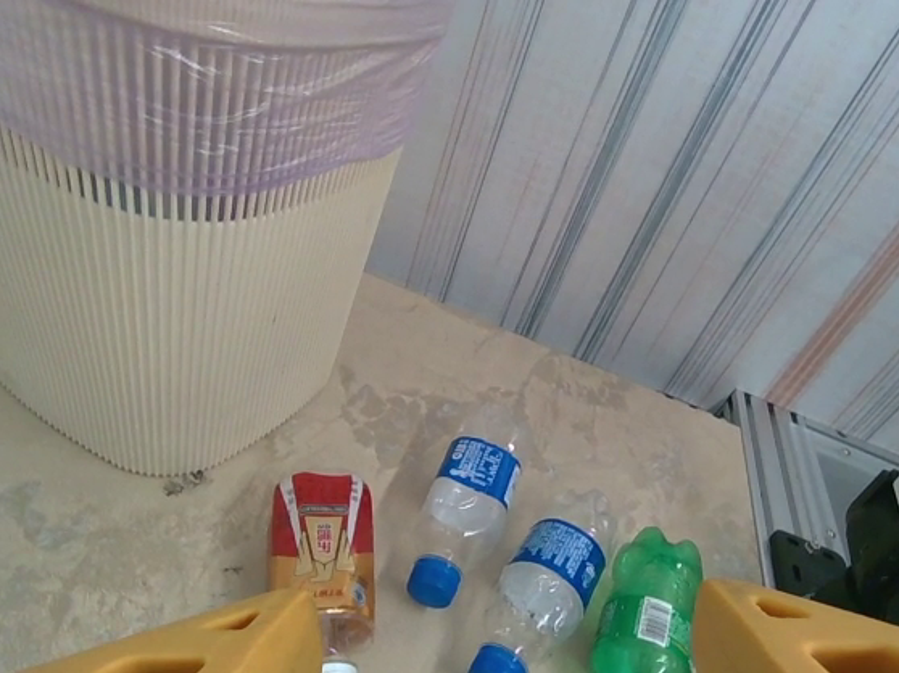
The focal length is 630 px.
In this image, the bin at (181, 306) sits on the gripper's left.
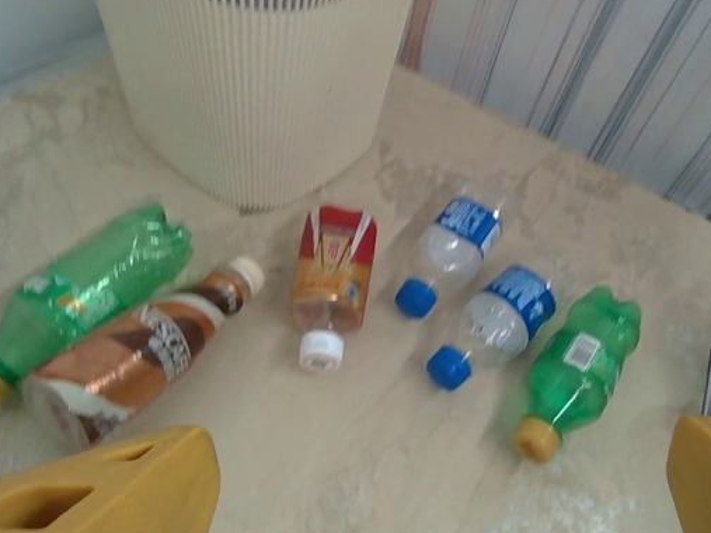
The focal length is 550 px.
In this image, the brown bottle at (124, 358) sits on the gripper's left.
